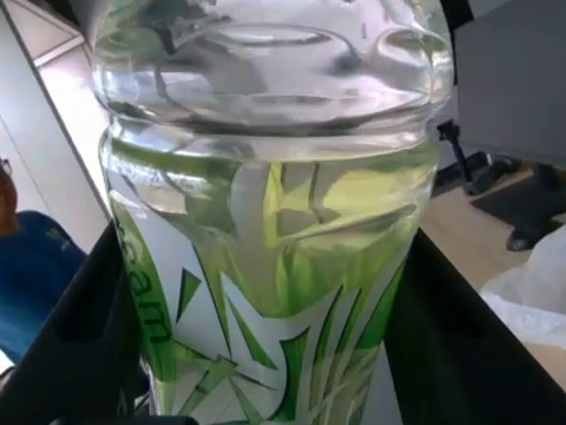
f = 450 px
(1) Please determine how far apart pixel (544, 206) and pixel (89, 274) are. In centimeters, please. Roughly is fine.
Solution: about 97 centimetres
(2) does the camera sit more than 50 centimetres from pixel (554, 186)
Solution: yes
(3) Need depth of pixel (89, 274) from the camera. In centimeters, please. Roughly is fine.
Solution: about 9 centimetres
(4) From the camera's viewpoint, is pixel (550, 256) closer in than pixel (551, 35)?
Solution: yes
